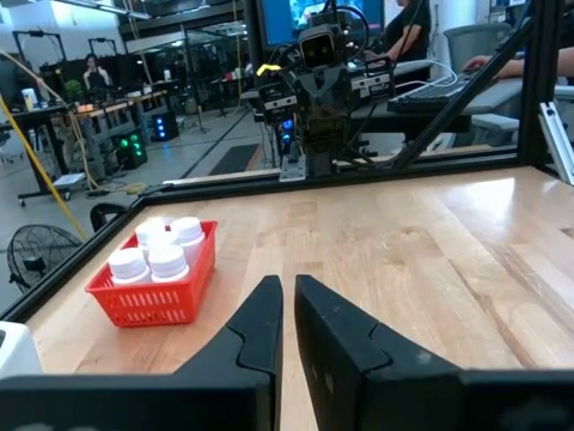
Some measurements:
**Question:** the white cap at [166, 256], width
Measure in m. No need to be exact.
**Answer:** I'd estimate 0.03 meters.

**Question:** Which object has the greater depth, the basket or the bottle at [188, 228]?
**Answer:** Probably the bottle.

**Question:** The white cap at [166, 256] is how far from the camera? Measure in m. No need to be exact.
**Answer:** I'd estimate 0.39 meters.

